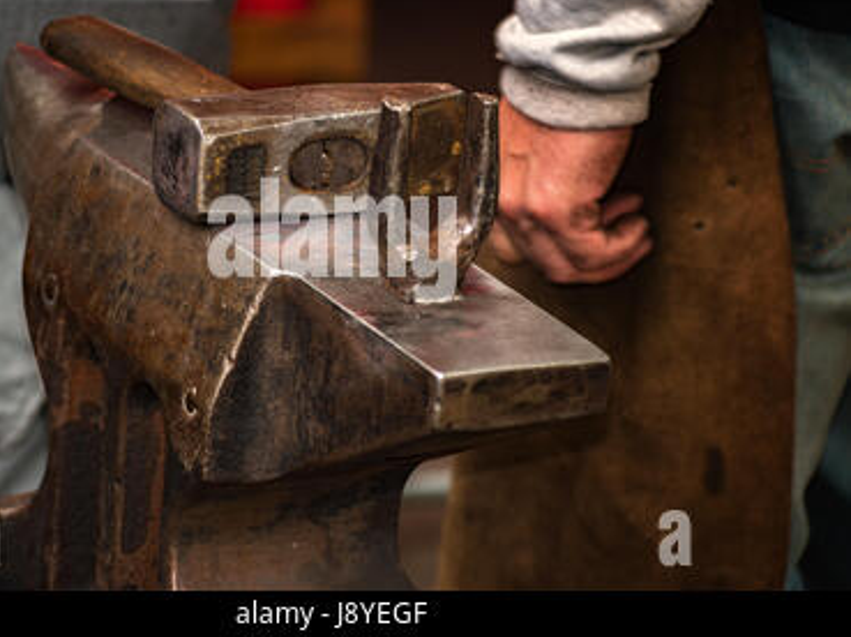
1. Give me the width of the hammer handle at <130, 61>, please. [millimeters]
My estimate is 32 millimeters.
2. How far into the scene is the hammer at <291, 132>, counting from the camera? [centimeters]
98.8 centimeters or so.
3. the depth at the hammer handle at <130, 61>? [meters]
Roughly 1.131 meters.
